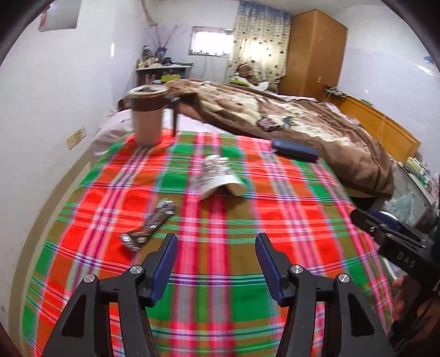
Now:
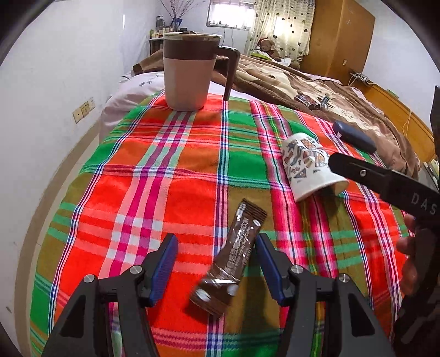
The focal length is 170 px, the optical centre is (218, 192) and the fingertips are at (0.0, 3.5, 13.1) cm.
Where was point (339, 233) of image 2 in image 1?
[234, 221]
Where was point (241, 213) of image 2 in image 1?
[160, 206]
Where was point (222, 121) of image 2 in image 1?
[168, 153]
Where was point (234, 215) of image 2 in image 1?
[156, 207]
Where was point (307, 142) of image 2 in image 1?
[213, 161]
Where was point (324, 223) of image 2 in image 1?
[221, 214]
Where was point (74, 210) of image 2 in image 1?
[74, 206]
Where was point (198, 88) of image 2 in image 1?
[154, 130]
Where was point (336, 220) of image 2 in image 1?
[233, 212]
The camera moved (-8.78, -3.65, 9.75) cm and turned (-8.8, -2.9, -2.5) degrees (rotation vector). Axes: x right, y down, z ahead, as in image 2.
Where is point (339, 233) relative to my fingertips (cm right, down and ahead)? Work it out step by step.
Match in image 1: (234, 221)
Lens distortion: too large to triangulate
Estimated depth ≈ 13.5 cm
Right of the camera ≈ 12.3 cm
Down from the camera ≈ 4.1 cm
Offset = (right, down, depth) − fingertips = (12.3, 4.1, 13.5) − (0.0, 3.5, 13.1) = (12.3, 0.6, 0.4) cm
Between the fingers? no
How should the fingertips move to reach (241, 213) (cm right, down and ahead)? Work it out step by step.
Match in image 1: (160, 206)
Lens distortion: small
Without the rotation = (160, 206) rotated by (8.8, 2.9, 2.5) degrees = (169, 178)
Shift in x = 169 − 241 = -72 px
Pixels from centre = 169 − 218 = -49 px
Depth = (focal length × move right − pixels from centre × move ahead) ÷ shift = (170 × (-8.78) − (-49) × 9.75) ÷ (-72) = (-1492.6 − (-477.75)) ÷ (-72) = -1014.85 ÷ (-72) = 14.1 cm
Right of the camera = (x − centre x) × depth ÷ focal length = (241 − 218) × 14.1 ÷ 170 = 1.9 cm
Down from the camera = (y − centre y) × depth ÷ focal length = (213 − 192) × 14.1 ÷ 170 = 1.7 cm
Offset = (right, down, depth) − fingertips = (1.9, 1.7, 14.1) − (0.0, 3.5, 13.1) = (1.9, -1.8, 1.0) cm
Between the fingers? maybe
